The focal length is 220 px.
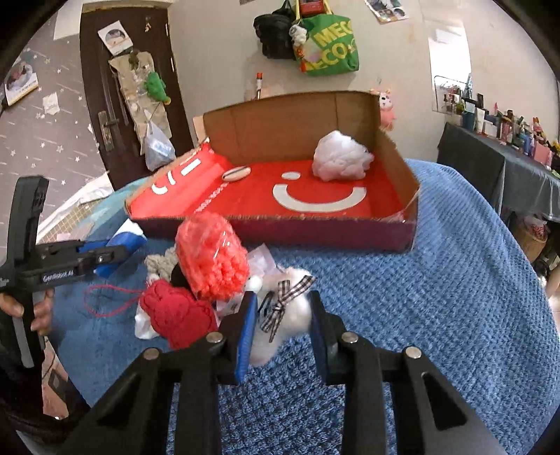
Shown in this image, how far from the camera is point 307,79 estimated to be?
3.220 ft

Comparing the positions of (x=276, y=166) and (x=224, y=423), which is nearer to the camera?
(x=224, y=423)

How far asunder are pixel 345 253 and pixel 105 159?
51.84 inches

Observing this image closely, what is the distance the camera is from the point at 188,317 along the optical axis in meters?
0.13

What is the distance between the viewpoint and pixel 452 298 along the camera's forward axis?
131mm

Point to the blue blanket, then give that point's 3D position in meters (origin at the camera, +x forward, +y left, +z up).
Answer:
(438,298), at (0.137, -0.129, -0.045)

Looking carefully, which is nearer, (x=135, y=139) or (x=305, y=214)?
(x=305, y=214)

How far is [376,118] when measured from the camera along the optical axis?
0.30 m

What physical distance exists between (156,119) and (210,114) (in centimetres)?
111.3

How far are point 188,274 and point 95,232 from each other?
0.39 metres

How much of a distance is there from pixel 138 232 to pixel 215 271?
0.452 feet

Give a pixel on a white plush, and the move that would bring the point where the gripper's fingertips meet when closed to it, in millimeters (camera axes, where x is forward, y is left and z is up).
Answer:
(284, 312), offset (-17, -1, -1)

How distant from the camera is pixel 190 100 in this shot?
4.150ft

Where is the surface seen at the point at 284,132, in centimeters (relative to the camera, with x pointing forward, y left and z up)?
(37.3, -0.7, 21.2)

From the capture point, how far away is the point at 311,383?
0.365ft

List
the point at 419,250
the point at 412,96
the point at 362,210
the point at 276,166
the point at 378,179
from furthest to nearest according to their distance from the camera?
the point at 412,96 → the point at 276,166 → the point at 378,179 → the point at 362,210 → the point at 419,250

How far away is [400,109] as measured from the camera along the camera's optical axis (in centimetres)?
91.4

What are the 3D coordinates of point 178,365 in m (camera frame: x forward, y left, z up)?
(0.062, 0.037, -0.044)

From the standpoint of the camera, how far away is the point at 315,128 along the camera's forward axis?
0.35m
